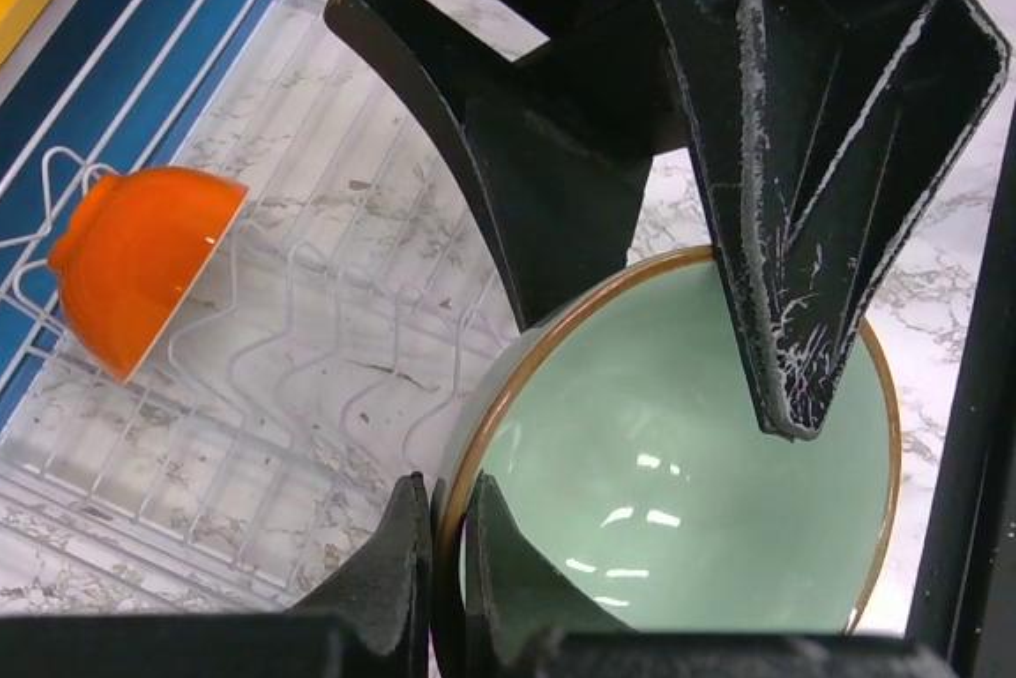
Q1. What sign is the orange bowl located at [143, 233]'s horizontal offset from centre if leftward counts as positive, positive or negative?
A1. positive

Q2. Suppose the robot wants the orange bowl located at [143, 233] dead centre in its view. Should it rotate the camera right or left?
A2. left

